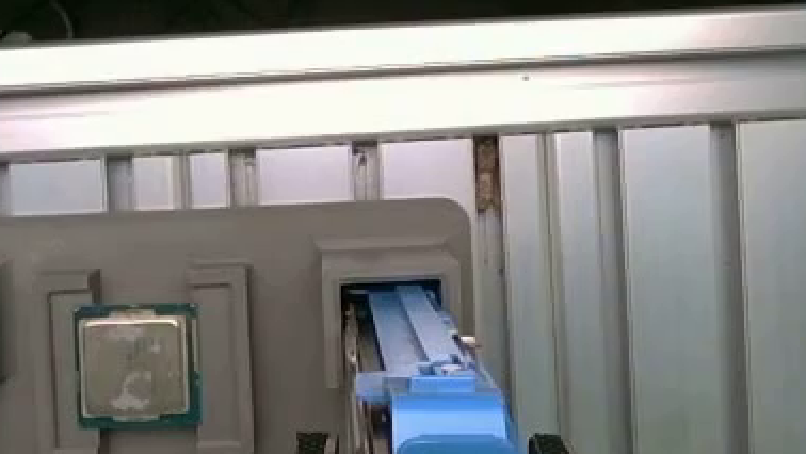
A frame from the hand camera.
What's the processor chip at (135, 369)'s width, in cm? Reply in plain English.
Measured across, the processor chip at (135, 369) comes to 3.6 cm.
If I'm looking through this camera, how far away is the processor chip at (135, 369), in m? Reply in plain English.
The range from the camera to the processor chip at (135, 369) is 0.254 m.
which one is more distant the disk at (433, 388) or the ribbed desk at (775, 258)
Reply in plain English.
Of the two, the disk at (433, 388) and the ribbed desk at (775, 258), the farther is the ribbed desk.
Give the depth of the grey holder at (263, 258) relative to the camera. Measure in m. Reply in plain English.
The distance between the lens and the grey holder at (263, 258) is 0.267 m.
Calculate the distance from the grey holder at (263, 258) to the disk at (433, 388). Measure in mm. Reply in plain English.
The distance separating the grey holder at (263, 258) and the disk at (433, 388) is roughly 142 mm.
